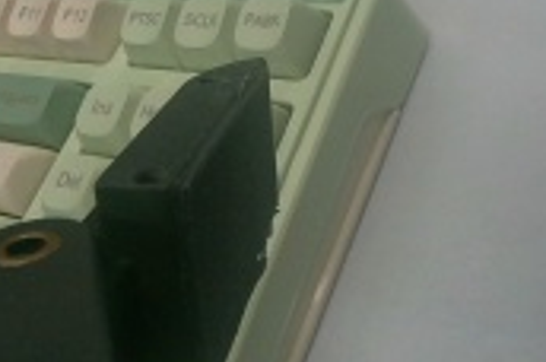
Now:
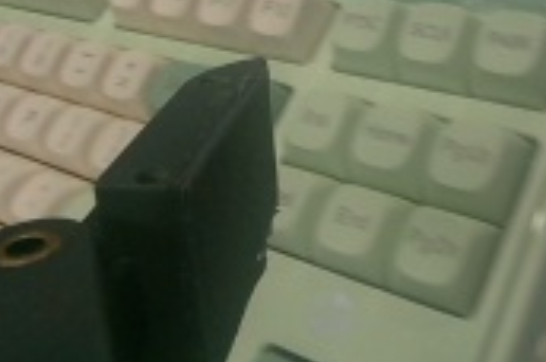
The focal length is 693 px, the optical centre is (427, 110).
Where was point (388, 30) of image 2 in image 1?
[165, 22]
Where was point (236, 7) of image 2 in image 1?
[40, 18]
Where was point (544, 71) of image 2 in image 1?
[296, 44]
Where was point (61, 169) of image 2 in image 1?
out of view
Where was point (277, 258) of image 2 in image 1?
hidden
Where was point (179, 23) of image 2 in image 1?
out of view
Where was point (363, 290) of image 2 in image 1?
hidden
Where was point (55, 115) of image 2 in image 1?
out of view
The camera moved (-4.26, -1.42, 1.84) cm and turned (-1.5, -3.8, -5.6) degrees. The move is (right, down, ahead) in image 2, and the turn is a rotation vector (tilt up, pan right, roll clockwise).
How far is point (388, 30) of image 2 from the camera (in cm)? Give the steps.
Same point in image 1: (165, 22)
Lens distortion: small
Corrected for the turn = (165, 22) rotated by (1.5, 3.8, 5.6) degrees = (226, -17)
Shift in x = 226 - 388 = -162 px
Pixels from centre = 226 - 427 = -201 px
Depth = (focal length * move right - pixels from centre * move ahead) / shift = (693 * (-4.26) - (-201) * 1.84) / (-162) = (-2952.18 - (-369.84)) / (-162) = -2582.34 / (-162) = 15.9 cm
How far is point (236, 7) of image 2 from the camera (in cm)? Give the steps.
Same point in image 1: (40, 18)
Lens distortion: small
Corrected for the turn = (40, 18) rotated by (1.5, 3.8, 5.6) degrees = (108, -31)
Shift in x = 108 - 236 = -128 px
Pixels from centre = 108 - 427 = -319 px
Depth = (focal length * move right - pixels from centre * move ahead) / shift = (693 * (-4.26) - (-319) * 1.84) / (-128) = (-2952.18 - (-586.96)) / (-128) = -2365.22 / (-128) = 18.5 cm
